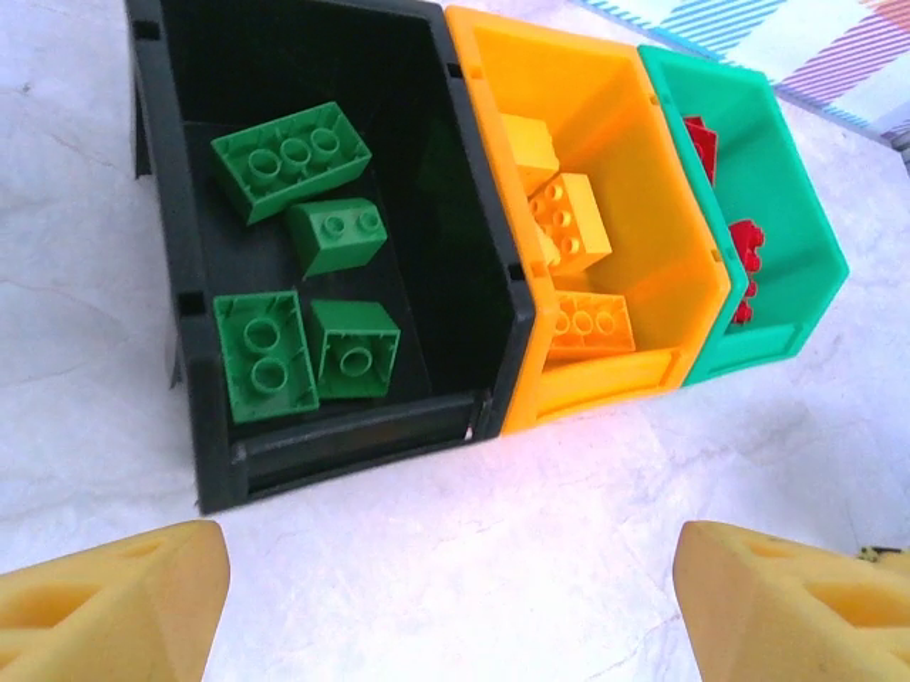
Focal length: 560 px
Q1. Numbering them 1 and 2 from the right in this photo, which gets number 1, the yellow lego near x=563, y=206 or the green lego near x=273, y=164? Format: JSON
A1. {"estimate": "the yellow lego"}

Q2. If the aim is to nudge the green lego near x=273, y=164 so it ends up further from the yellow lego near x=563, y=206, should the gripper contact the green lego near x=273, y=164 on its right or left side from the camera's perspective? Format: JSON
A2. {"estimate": "right"}

